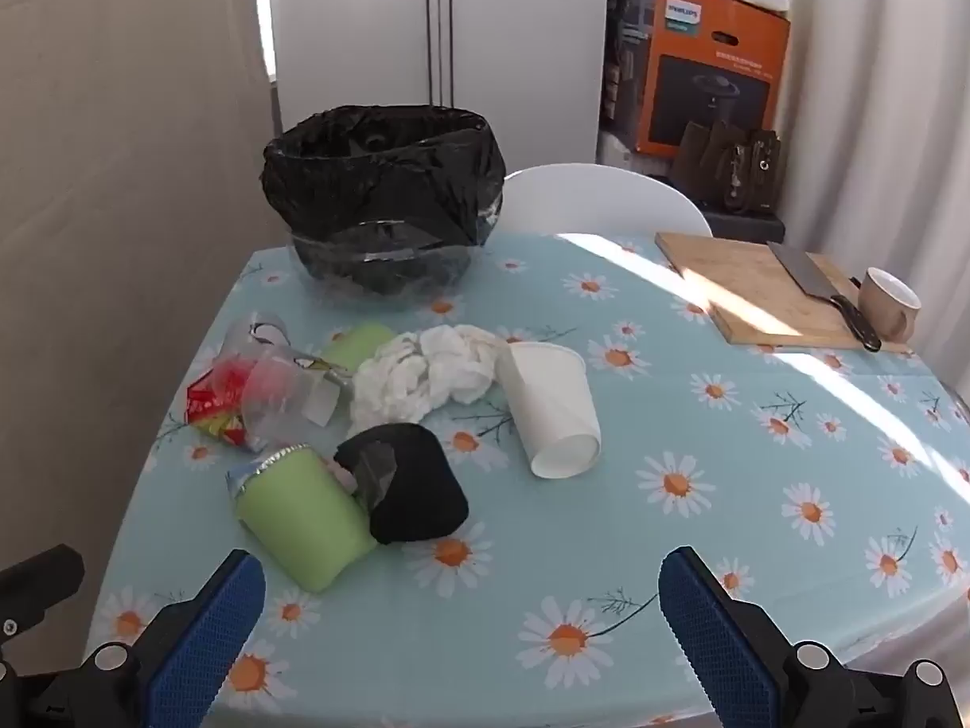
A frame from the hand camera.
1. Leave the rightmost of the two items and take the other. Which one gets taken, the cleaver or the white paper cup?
The white paper cup
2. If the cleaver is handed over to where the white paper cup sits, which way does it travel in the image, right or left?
Left
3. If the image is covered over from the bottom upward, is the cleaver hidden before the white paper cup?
No
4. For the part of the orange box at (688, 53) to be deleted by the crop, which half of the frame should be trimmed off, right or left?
Right
